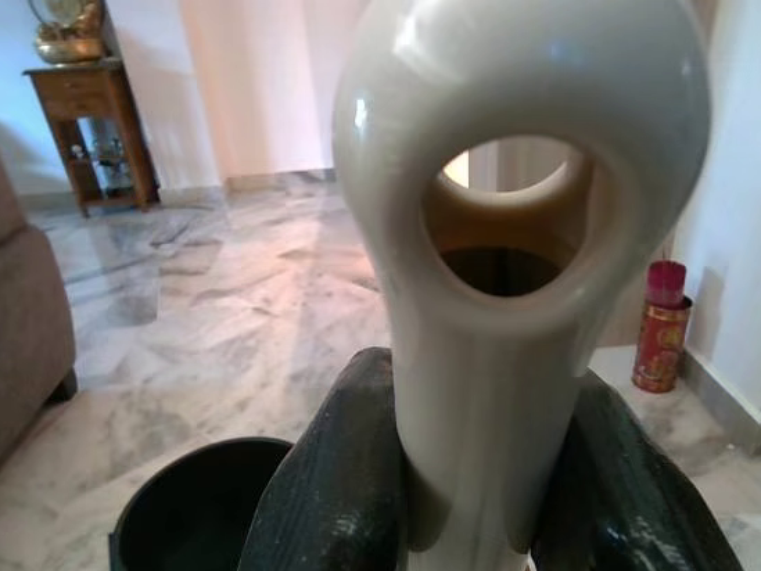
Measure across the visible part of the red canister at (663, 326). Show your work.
Actual size ≈ 9.0 cm
Opposite edges: (641, 323), (684, 330)
Size in the image = √((684 − 641)² + (330 − 323)²) = 44 px
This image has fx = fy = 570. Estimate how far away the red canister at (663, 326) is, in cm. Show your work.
Distance from the camera = focal length × actual size ÷ size in the image = 570 × 9.0 ÷ 44 = 116.6 cm
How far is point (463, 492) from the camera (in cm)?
6.8
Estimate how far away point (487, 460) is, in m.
0.06
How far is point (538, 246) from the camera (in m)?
0.06
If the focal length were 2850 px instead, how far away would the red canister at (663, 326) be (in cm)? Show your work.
Distance from the camera = focal length × actual size ÷ size in the image = 2850 × 9.0 ÷ 44 = 583.0 cm
